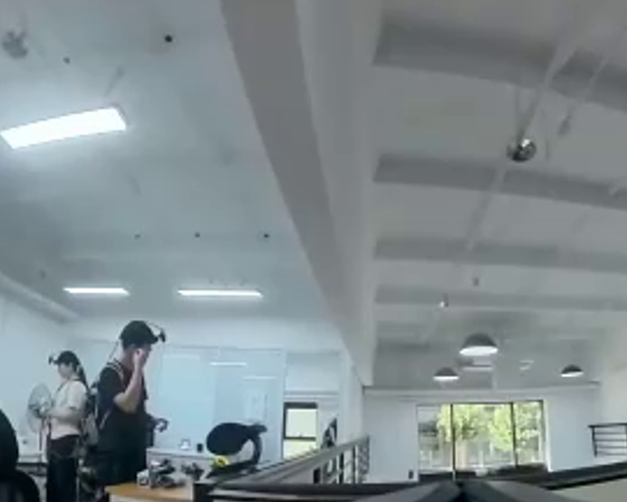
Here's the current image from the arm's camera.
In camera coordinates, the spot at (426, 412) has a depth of 529 cm.
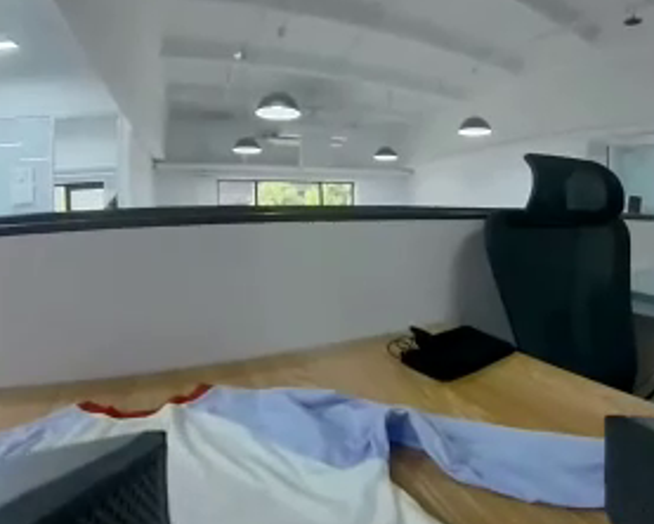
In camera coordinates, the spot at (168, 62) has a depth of 469 cm.
